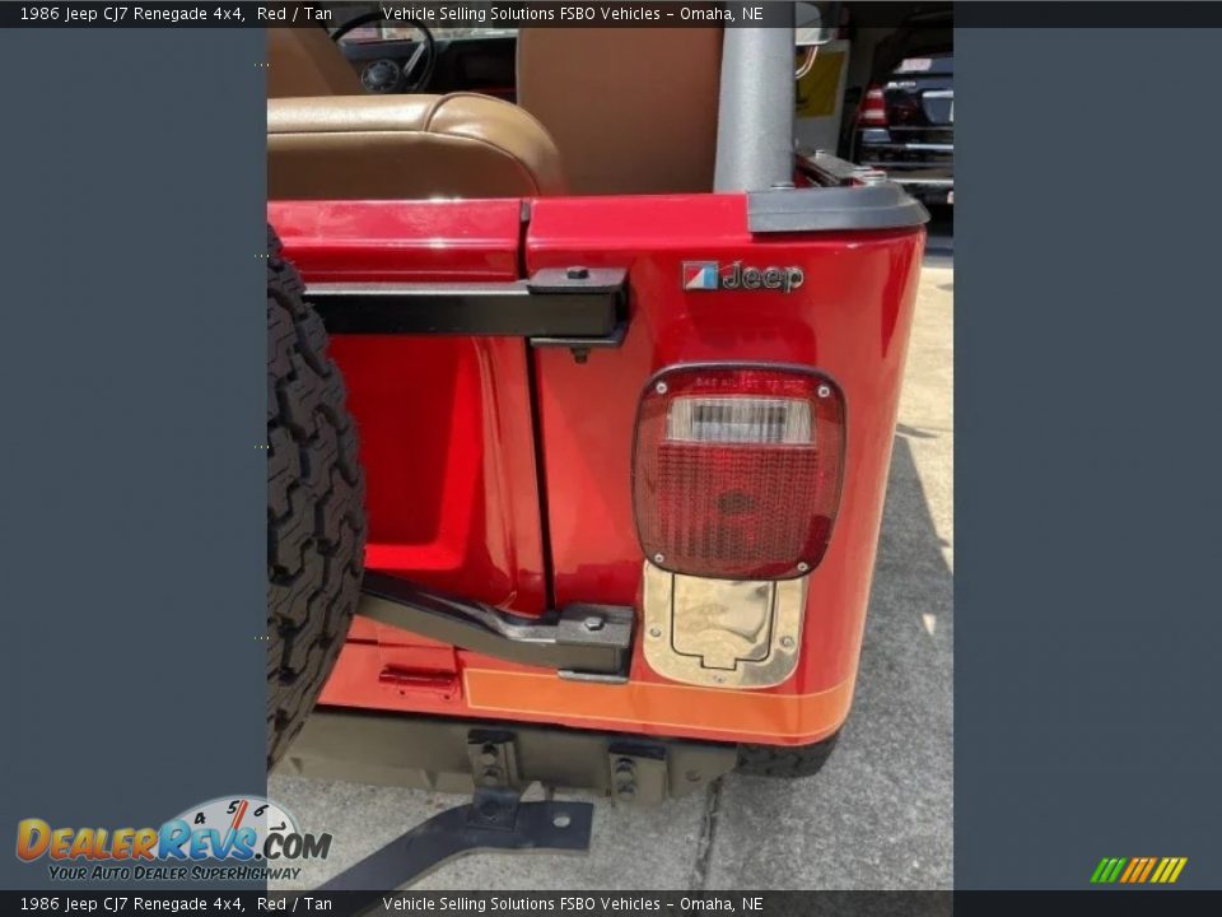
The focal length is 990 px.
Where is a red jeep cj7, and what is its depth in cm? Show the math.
Pixel: (573, 412)
Endpoints: (560, 845), (579, 29)
Apparent span = sqrt((579 - 560)**2 + (845 - 29)**2) = 816 px
Physical span ~ 65.3 cm
Depth = focal length * physical span / apparent span = 990 * 65.3 / 816 = 79.2 cm
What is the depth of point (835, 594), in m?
0.81
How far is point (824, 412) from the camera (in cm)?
71.4
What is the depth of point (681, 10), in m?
1.05
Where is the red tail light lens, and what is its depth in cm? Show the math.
Pixel: (737, 471)
Endpoints: (689, 573), (783, 369)
Apparent span = sqrt((783 - 689)**2 + (573 - 369)**2) = 225 px
Physical span ~ 16.6 cm
Depth = focal length * physical span / apparent span = 990 * 16.6 / 225 = 73.0 cm
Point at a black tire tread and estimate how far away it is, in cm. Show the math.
Pixel: (306, 506)
Endpoints: (267, 227), (275, 762)
Apparent span = sqrt((275 - 267)**2 + (762 - 227)**2) = 535 px
Physical span ~ 36.9 cm
Depth = focal length * physical span / apparent span = 990 * 36.9 / 535 = 68.3 cm
